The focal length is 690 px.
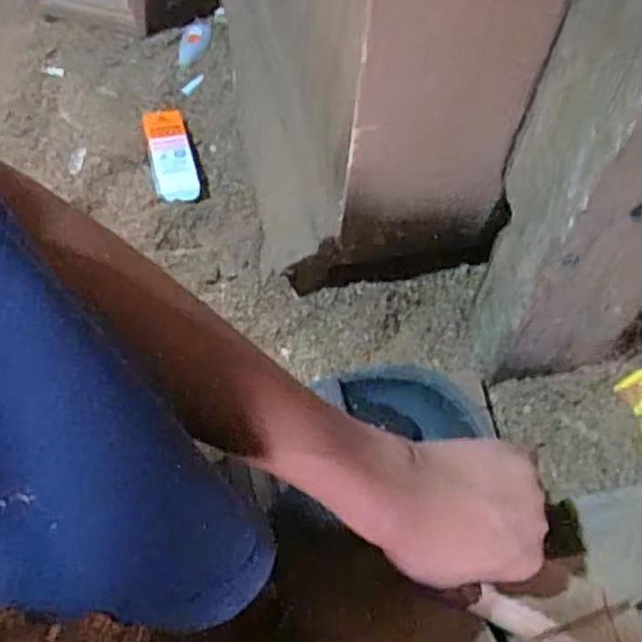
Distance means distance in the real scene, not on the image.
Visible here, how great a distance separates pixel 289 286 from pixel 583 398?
0.266m

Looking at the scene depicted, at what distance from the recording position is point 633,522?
1.630 ft

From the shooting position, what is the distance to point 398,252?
0.598 m

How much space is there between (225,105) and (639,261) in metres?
0.463

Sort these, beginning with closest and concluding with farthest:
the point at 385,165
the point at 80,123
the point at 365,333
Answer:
1. the point at 385,165
2. the point at 365,333
3. the point at 80,123

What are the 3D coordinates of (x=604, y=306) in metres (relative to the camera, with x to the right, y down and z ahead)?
(0.205, -0.011, 0.516)

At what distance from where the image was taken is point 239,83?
75.3cm

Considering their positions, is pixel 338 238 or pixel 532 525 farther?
pixel 338 238

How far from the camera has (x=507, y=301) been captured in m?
0.526

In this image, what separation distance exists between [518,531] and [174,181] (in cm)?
48.0

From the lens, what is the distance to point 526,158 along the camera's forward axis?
0.490 meters

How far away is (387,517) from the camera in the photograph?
339mm

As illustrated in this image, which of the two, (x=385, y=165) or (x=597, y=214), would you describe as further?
(x=385, y=165)

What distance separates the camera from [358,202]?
53.5cm

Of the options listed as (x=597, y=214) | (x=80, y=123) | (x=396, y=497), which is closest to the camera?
(x=396, y=497)

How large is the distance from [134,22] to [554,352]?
62.0cm

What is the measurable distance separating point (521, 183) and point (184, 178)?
33.9 centimetres

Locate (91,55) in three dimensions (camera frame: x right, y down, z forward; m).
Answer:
(-0.276, -0.319, 0.818)

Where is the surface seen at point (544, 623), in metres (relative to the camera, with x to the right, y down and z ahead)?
(0.133, 0.180, 0.418)

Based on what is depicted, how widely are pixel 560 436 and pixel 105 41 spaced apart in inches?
26.54

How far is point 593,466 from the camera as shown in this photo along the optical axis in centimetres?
55.2

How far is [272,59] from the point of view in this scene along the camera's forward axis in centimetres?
71.8

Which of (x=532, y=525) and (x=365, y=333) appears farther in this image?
(x=365, y=333)
